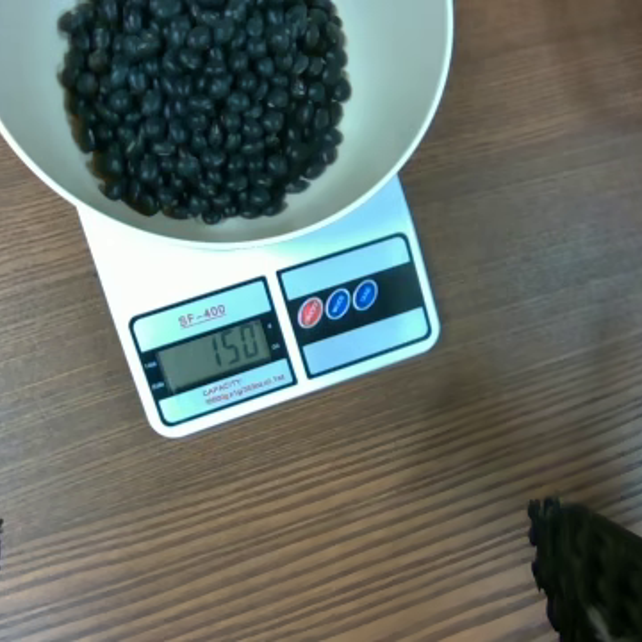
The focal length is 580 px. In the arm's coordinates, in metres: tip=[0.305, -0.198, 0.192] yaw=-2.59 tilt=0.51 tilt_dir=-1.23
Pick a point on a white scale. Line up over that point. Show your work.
White scale: at (255, 323)
Where the gripper would land: (233, 406)
Error right in the image ≈ 0.010 m
Error up in the image ≈ 0.041 m
Image right, in the arm's axes = (cos(yaw), sin(yaw)) = (cos(-2.59), sin(-2.59)) = (-0.852, -0.524)
Image up, in the arm's axes = (-sin(yaw), cos(yaw)) = (0.524, -0.852)
Move = error right × image right + error up × image up = 0.010 × (-0.852, -0.524) + 0.041 × (0.524, -0.852) = (0.013, -0.040) m
Target = tip + move = (0.305, -0.198) + (0.013, -0.040) = (0.318, -0.238) m
Length of the move = √(0.013² + (-0.040)²) = 0.042 m
Lined up before moving (within 0.02 m)? 0.042 ≥ 0.02, so no
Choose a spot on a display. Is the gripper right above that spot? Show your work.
Display: at (216, 355)
Where the gripper would land: (233, 406)
Error right in the image ≈ -0.009 m
Error up in the image ≈ 0.025 m
Image right, in the arm's axes = (cos(yaw), sin(yaw)) = (cos(-2.59), sin(-2.59)) = (-0.852, -0.524)
Image up, in the arm's axes = (-sin(yaw), cos(yaw)) = (0.524, -0.852)
Move = error right × image right + error up × image up = -0.009 × (-0.852, -0.524) + 0.025 × (0.524, -0.852) = (0.021, -0.017) m
Target = tip + move = (0.305, -0.198) + (0.021, -0.017) = (0.326, -0.215) m
Length of the move = √(0.021² + (-0.017)²) = 0.027 m
Lined up (within 0.02 m)? 0.027 ≥ 0.02, so no
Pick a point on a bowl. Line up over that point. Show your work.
Bowl: at (398, 32)
Where the gripper would land: (233, 406)
Error right in the image ≈ 0.062 m
Error up in the image ≈ 0.158 m
Image right, in the arm's axes = (cos(yaw), sin(yaw)) = (cos(-2.59), sin(-2.59)) = (-0.852, -0.524)
Image up, in the arm's axes = (-sin(yaw), cos(yaw)) = (0.524, -0.852)
Move = error right × image right + error up × image up = 0.062 × (-0.852, -0.524) + 0.158 × (0.524, -0.852) = (0.030, -0.167) m
Target = tip + move = (0.305, -0.198) + (0.030, -0.167) = (0.335, -0.365) m
Length of the move = √(0.030² + (-0.167)²) = 0.170 m
Lined up before moving (within 0.02 m)? 0.170 ≥ 0.02, so no
